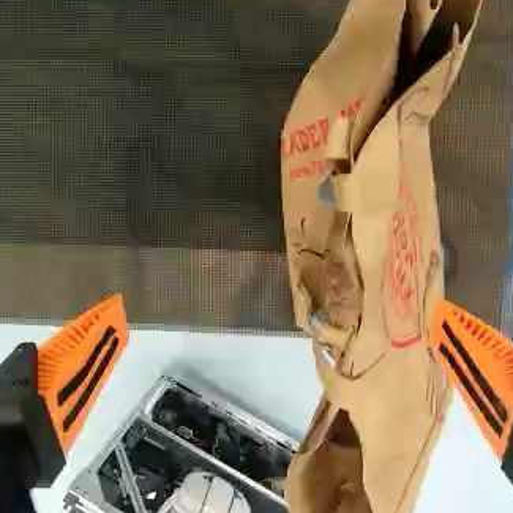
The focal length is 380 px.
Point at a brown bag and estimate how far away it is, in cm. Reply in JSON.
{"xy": [357, 171], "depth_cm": 20.9}
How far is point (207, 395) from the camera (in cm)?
101.4
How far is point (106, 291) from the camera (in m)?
0.539
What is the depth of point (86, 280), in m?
0.539
